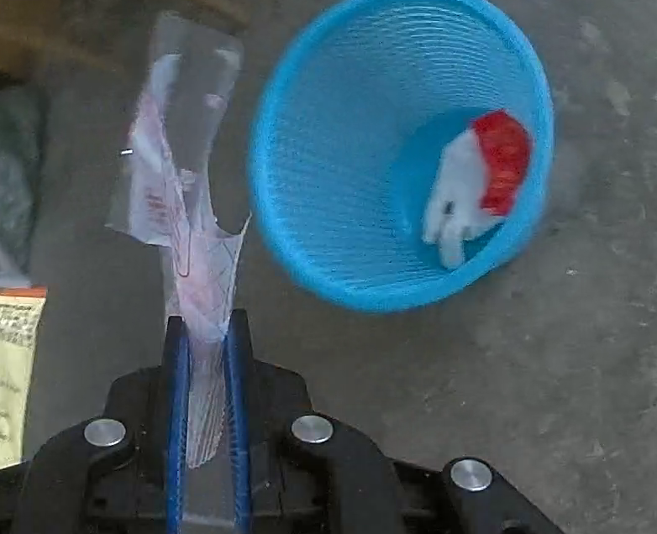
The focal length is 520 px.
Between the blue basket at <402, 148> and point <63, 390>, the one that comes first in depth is the blue basket at <402, 148>.
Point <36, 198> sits 1144 mm from the camera.
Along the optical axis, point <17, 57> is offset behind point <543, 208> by 703 mm.
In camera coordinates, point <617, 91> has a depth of 458 mm.
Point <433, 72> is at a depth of 477 mm.
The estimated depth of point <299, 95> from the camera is 445 mm.
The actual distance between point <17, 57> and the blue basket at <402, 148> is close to 1248 mm.
